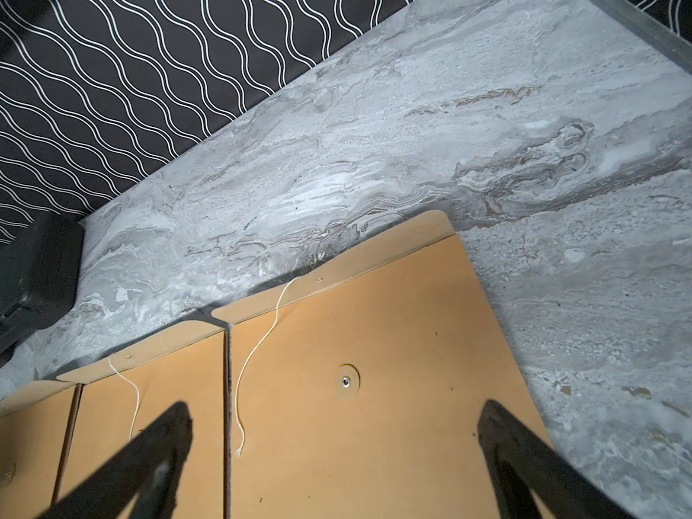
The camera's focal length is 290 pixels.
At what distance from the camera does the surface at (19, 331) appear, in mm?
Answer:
449 millimeters
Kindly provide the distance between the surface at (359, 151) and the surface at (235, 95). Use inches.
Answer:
11.6 inches
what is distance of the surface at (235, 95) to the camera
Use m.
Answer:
0.485 meters
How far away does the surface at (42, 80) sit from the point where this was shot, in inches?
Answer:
16.4 inches
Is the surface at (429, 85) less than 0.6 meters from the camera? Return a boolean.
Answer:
true
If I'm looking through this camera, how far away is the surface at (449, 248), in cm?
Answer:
23.8 centimeters
